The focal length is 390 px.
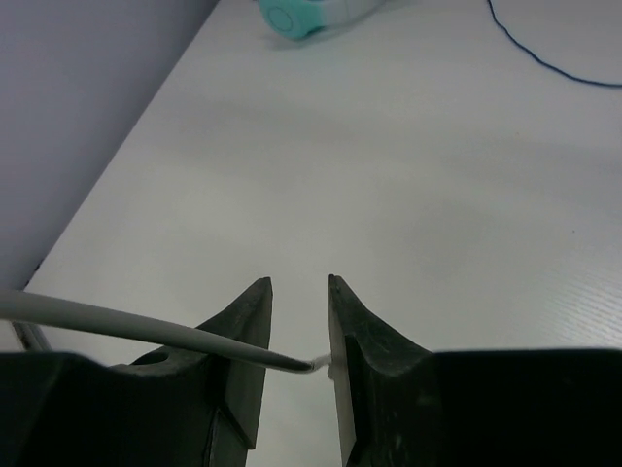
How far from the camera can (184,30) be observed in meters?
0.693

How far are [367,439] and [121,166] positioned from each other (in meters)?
0.617

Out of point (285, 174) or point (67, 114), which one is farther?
point (67, 114)

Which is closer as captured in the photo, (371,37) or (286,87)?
(371,37)

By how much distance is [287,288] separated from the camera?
1.132 feet

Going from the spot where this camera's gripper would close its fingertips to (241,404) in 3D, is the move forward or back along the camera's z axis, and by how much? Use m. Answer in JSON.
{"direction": "back", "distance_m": 0.057}

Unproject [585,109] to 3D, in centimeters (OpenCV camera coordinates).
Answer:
(20.1, -9.4, 28.0)

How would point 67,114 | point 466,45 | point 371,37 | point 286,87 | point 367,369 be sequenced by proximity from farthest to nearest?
point 67,114
point 286,87
point 371,37
point 466,45
point 367,369

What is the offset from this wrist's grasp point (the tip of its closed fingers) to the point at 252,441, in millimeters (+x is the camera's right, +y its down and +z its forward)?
(-12, 38, -42)

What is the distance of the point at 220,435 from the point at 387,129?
13.08 inches

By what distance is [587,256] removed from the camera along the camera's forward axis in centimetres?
24.3

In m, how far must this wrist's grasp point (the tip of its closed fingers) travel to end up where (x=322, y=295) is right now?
0.179

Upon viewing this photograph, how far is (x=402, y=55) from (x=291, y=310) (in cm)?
27.8

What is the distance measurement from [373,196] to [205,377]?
289 millimetres

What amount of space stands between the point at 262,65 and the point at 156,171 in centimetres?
20.3

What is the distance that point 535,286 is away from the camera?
25.0 cm

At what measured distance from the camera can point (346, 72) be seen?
1.385 feet

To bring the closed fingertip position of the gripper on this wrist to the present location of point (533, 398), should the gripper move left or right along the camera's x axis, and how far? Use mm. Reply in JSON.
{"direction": "right", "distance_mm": 23}

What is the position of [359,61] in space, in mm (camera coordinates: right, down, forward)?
(51, -191, 419)

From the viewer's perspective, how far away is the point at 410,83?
0.372 metres

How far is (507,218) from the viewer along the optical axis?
0.906ft

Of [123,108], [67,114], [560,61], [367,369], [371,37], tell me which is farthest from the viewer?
[123,108]

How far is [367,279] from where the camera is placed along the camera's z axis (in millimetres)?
310

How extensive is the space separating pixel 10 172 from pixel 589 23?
739 mm

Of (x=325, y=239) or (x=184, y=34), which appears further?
(x=184, y=34)

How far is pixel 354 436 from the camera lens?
7.0 cm

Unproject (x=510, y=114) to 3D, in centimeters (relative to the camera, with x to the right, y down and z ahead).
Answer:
(16.0, -9.9, 30.8)
